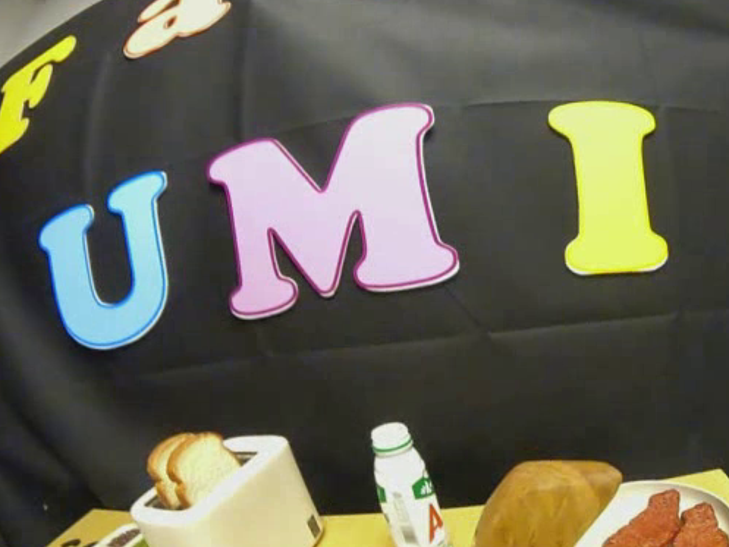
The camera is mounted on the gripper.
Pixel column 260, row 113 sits 0.74 meters from the camera.
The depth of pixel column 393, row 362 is 0.68 meters.
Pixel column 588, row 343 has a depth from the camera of 0.63 meters.
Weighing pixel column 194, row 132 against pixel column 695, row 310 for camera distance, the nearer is pixel column 695, row 310.
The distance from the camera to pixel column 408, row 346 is 0.68 meters.
